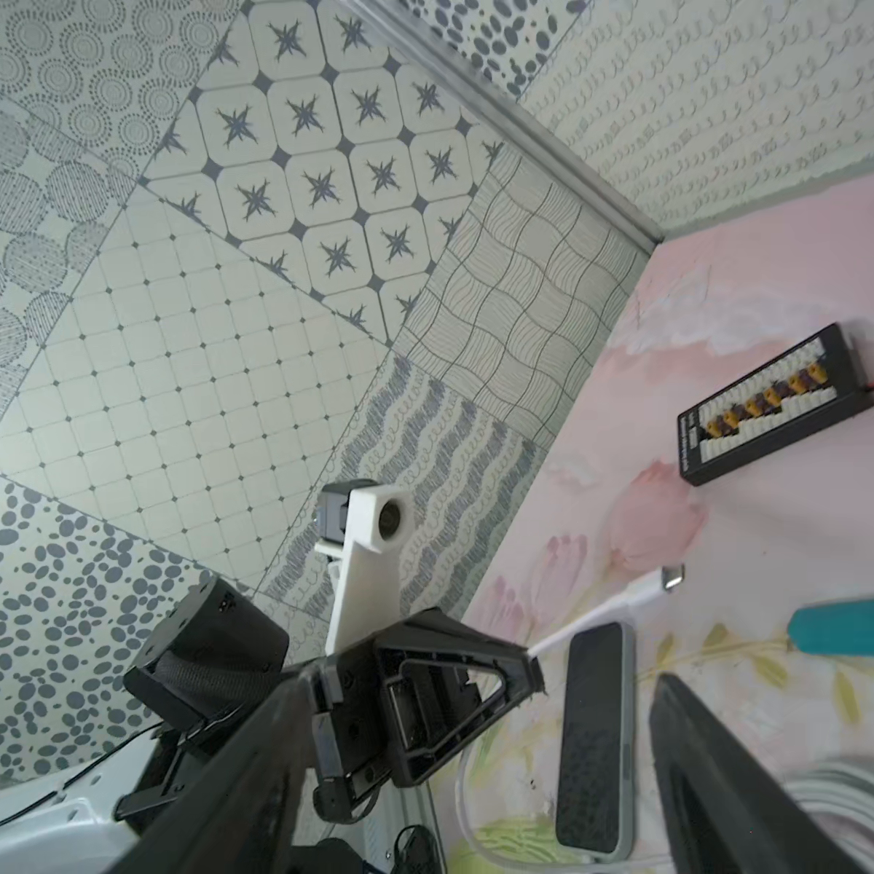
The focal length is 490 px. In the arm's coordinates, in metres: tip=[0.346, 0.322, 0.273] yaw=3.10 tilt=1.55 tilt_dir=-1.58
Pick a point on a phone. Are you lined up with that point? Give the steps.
Phone: pixel (594, 821)
Spot straight below the gripper: right of the picture
Offset right in the picture: about -0.194 m
Offset up in the picture: about 0.120 m
Picture right, in the arm's axes = (cos(yaw), sin(yaw)) = (cos(3.10), sin(3.10)) = (-0.999, 0.042)
Picture up, in the arm's axes = (-sin(yaw), cos(yaw)) = (-0.042, -0.999)
Move = offset right * picture right + offset up * picture up = -0.194 * (-0.999, 0.042) + 0.120 * (-0.042, -0.999) = (0.189, -0.128) m
New position = tip + move = (0.346, 0.322) + (0.189, -0.128) = (0.535, 0.194) m
Distance to move = sqrt(0.189^2 + (-0.128)^2) = 0.228 m
Lined up (within 0.02 m)? 0.228 >= 0.02, so no
